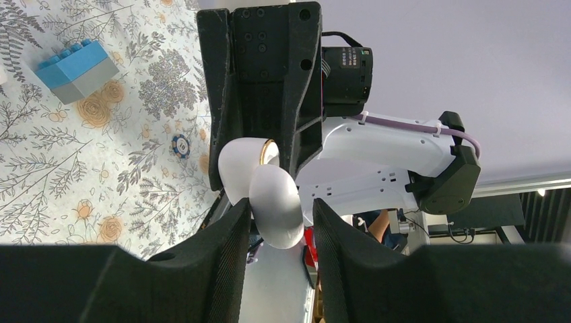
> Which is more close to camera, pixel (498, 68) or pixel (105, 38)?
pixel (105, 38)
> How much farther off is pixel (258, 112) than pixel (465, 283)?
approximately 18.7 centimetres
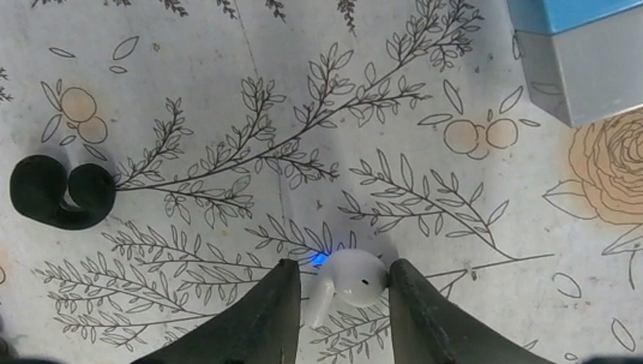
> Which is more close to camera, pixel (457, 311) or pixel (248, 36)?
pixel (457, 311)
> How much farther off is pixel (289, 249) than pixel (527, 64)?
approximately 2.9 centimetres
